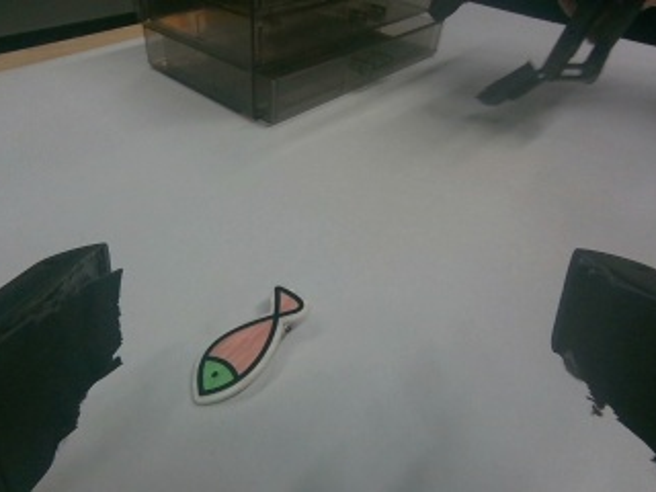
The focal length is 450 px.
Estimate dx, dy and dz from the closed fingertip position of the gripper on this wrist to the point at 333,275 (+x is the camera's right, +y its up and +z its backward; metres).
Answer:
(0.001, -0.006, -0.098)

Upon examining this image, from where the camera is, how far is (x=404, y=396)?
6.68 inches

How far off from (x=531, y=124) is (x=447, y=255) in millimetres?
183

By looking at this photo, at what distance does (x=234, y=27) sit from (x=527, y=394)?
0.265 m

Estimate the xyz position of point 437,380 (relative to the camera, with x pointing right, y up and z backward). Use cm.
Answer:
(4.2, -5.2, -17.7)

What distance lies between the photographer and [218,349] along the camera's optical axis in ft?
0.552

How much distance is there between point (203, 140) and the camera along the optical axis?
0.290 meters

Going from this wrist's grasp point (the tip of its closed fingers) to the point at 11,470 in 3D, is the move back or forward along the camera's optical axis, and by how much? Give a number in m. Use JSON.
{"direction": "back", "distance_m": 0.058}

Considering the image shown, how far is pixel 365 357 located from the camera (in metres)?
0.180

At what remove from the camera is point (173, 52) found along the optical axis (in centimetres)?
33.7

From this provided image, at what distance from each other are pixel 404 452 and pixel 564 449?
0.057 m

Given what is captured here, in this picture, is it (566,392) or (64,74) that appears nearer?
(566,392)

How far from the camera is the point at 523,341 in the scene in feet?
0.641

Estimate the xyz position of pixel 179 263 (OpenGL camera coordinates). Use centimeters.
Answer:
(-7.1, -0.8, -20.7)

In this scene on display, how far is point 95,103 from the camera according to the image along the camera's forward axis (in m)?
0.313

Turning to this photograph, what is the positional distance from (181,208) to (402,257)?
0.120m

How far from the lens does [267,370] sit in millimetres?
171

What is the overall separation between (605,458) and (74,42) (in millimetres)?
495

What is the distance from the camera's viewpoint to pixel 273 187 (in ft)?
0.848

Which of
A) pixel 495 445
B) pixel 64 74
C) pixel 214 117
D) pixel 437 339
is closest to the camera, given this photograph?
pixel 495 445

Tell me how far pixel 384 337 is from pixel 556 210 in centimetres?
14.9

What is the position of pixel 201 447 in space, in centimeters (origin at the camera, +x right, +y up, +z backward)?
(-4.2, -6.8, -14.6)

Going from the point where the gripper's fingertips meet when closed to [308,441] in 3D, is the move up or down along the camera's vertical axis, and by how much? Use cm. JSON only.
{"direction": "down", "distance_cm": 6.0}

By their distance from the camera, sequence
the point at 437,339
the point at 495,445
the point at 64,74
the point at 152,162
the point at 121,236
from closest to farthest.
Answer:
the point at 495,445, the point at 437,339, the point at 121,236, the point at 152,162, the point at 64,74

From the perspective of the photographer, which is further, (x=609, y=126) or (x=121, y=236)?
(x=609, y=126)

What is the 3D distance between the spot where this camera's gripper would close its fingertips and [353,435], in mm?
73

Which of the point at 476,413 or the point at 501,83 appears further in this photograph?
the point at 501,83
